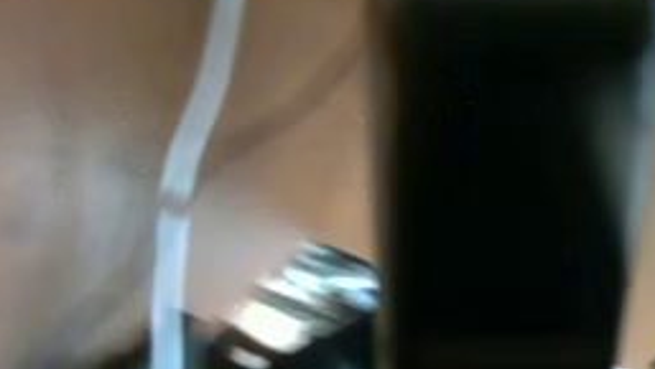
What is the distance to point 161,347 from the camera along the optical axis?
718 millimetres

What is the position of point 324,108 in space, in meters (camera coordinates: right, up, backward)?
(0.001, 0.082, -0.899)

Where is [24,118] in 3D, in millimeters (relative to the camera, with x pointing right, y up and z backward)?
(-158, 36, -480)

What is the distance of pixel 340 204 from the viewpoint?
1106 millimetres

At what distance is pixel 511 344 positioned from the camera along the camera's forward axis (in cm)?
5.2

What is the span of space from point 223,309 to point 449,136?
0.844m

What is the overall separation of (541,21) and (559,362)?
23mm

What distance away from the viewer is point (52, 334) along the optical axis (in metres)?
0.594

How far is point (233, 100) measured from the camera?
69.6 cm

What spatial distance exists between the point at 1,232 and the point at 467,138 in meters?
0.495

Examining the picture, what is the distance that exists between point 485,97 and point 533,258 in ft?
0.035

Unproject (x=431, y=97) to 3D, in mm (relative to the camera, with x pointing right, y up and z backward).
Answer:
(6, 5, -45)

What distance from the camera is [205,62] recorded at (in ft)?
2.074

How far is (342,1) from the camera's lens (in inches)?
32.27

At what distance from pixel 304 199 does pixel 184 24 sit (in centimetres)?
40.3

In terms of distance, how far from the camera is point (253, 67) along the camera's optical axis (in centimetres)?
70.4

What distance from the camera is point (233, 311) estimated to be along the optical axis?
90.0 cm
